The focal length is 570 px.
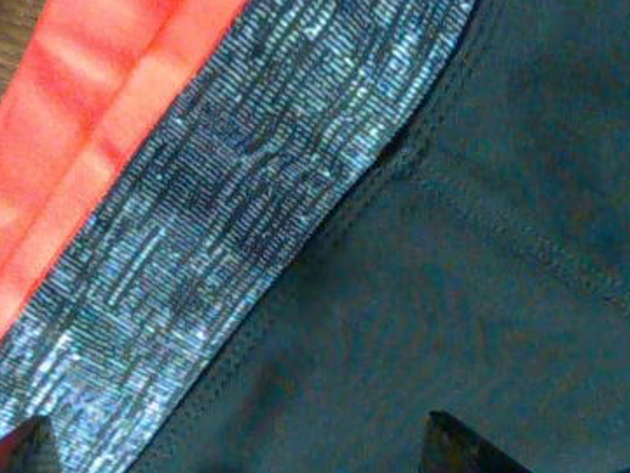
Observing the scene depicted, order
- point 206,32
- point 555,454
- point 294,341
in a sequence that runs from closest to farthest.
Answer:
point 206,32 → point 294,341 → point 555,454

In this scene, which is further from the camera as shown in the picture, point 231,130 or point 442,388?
point 442,388

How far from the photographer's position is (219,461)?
4.97 inches

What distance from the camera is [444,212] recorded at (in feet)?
0.422

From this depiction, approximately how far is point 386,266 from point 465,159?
2.8 cm

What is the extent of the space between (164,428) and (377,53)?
92mm

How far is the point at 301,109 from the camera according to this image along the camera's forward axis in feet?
0.373

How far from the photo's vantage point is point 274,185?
0.383 ft

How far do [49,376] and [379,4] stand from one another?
10.1 centimetres

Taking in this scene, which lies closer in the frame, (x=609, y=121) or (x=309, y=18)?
(x=309, y=18)

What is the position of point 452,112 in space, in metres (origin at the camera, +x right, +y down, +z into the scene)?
(0.028, -0.026, 0.123)

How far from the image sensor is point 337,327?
129mm

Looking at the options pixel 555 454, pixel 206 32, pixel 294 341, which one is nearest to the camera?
pixel 206 32

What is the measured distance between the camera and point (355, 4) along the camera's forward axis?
11.2cm

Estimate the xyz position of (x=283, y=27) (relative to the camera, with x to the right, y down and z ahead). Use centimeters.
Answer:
(-0.6, -4.0, 10.9)

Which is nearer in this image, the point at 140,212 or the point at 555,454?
the point at 140,212

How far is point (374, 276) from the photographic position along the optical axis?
12.8 cm

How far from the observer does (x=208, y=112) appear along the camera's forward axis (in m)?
0.110

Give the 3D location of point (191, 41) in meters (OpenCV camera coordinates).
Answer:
(-0.024, -0.037, 0.106)

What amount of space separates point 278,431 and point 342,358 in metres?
0.022

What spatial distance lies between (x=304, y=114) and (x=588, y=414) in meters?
0.105

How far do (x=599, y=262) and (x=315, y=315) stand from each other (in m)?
0.070

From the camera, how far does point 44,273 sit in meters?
0.109
